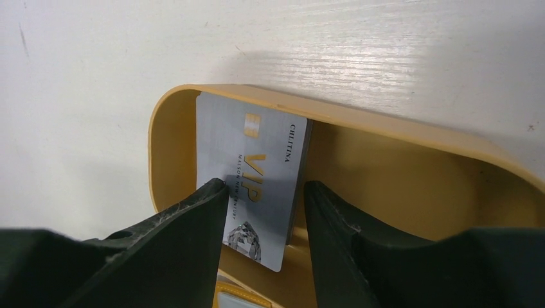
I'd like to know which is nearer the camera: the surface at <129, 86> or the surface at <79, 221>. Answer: the surface at <129, 86>
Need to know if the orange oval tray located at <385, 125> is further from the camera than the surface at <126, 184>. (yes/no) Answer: no
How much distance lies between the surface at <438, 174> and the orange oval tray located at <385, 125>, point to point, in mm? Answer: approximately 42 mm
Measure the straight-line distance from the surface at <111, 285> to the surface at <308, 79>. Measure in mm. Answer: approximately 128 mm
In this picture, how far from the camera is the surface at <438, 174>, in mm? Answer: approximately 126 mm
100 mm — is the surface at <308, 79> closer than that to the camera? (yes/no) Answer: no
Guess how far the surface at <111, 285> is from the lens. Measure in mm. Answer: approximately 48 mm
